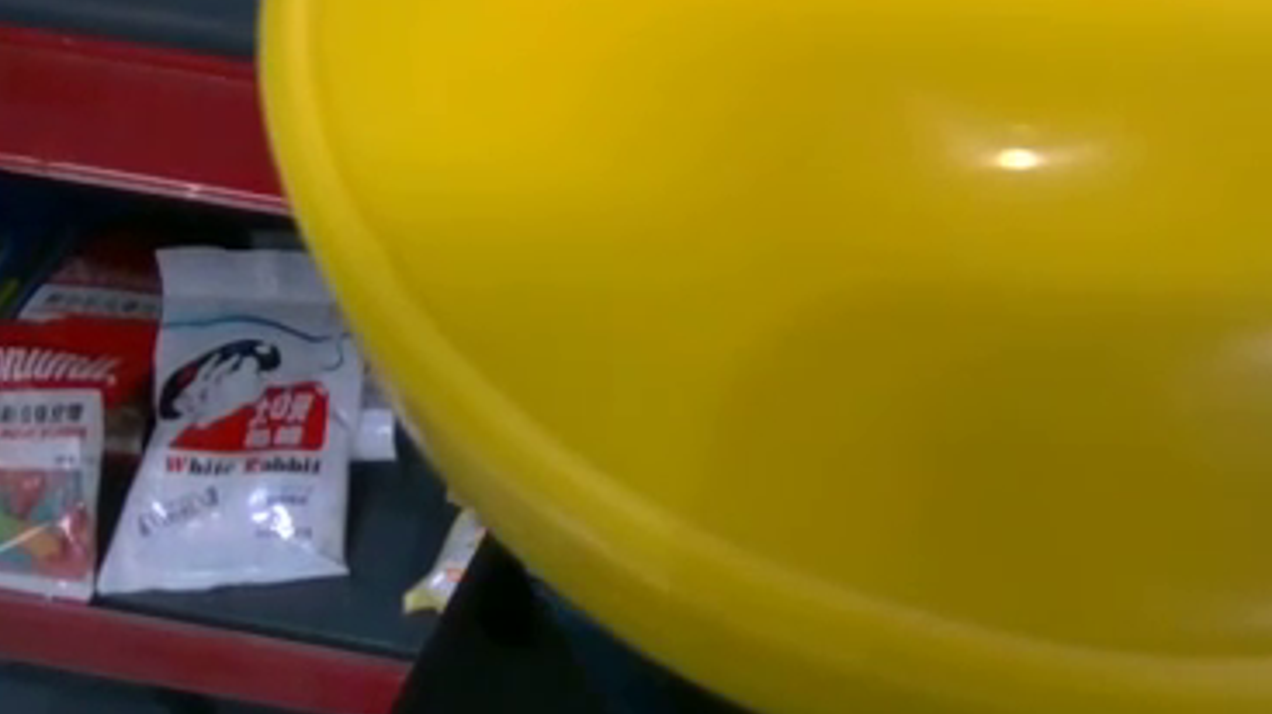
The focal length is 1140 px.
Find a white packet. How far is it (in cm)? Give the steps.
Position in the image: (237, 504)
Edges: (221, 584), (251, 256)
Apparent size = sqrt((251 - 221)**2 + (584 - 256)**2) = 329 px
True size ~ 20.5 cm
Depth = focal length * true size / apparent size = 1140 * 20.5 / 329 = 71.0 cm
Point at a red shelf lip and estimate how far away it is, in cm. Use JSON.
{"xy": [123, 116], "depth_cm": 30.8}
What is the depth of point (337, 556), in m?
0.65
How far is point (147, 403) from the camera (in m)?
0.68
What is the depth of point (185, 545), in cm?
64.3
